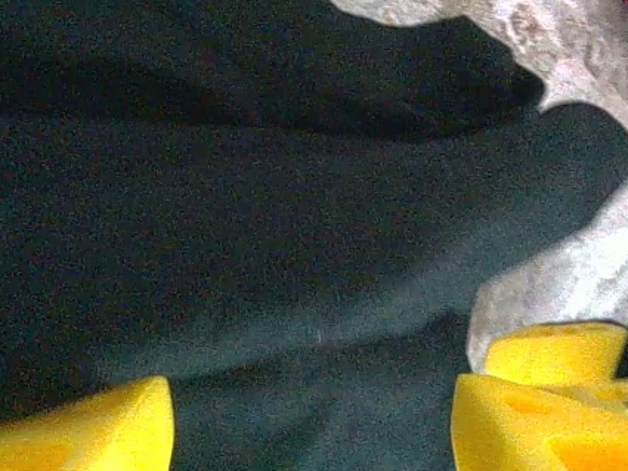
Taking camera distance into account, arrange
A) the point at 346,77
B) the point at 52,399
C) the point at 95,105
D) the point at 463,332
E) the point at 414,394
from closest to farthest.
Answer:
the point at 52,399
the point at 95,105
the point at 346,77
the point at 414,394
the point at 463,332

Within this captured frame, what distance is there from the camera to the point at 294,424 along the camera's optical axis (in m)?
0.183

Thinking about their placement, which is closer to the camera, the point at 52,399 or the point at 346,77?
the point at 52,399

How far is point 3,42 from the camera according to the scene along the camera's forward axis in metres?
0.115

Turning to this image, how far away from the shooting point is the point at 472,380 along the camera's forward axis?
0.288 feet

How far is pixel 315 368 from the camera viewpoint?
186mm

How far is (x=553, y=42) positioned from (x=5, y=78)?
24.2 centimetres

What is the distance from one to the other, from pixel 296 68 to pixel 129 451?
0.124 meters

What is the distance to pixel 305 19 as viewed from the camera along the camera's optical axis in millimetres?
169

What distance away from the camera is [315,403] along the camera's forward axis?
0.611 feet

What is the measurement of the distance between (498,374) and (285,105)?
0.172 m

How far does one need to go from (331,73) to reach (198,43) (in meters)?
0.048

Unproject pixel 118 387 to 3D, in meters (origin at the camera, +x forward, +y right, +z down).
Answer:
(0.088, -0.029, 0.023)

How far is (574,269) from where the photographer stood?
359mm

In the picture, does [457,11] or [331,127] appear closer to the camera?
[331,127]

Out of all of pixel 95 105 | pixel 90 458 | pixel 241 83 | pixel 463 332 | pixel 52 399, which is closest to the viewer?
pixel 90 458

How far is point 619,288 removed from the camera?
1.385 ft

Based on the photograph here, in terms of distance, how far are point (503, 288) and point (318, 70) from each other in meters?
0.179

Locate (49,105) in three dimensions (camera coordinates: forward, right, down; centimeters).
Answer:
(12.9, -6.0, -3.0)

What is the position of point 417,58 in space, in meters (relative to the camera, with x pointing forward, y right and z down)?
(0.206, 0.037, -0.064)

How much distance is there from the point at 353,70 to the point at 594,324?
184 millimetres

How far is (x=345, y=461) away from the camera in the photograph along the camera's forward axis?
0.655ft

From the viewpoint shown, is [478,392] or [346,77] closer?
[478,392]
